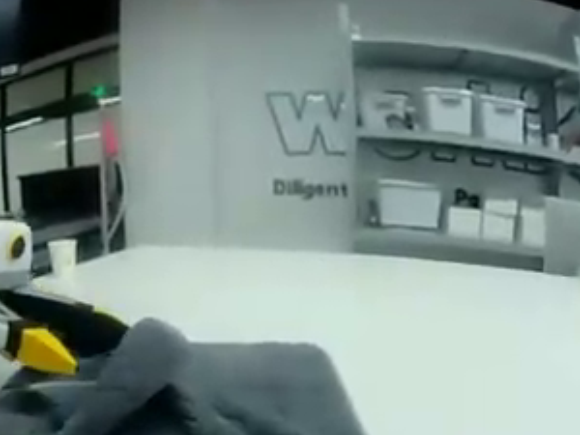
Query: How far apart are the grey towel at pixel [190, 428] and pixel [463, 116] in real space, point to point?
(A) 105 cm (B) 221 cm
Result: B
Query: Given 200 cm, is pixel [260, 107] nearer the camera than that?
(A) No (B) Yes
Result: A
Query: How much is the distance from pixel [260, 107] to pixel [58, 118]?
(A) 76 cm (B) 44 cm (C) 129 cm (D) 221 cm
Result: D
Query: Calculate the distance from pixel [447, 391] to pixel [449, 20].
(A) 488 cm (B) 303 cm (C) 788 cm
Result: B
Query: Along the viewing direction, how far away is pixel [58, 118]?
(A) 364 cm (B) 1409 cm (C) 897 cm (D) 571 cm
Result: A
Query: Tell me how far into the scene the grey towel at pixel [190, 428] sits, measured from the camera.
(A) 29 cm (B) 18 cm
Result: A
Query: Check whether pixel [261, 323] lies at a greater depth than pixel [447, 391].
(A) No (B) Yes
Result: B
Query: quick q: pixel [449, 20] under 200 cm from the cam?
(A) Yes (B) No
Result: B
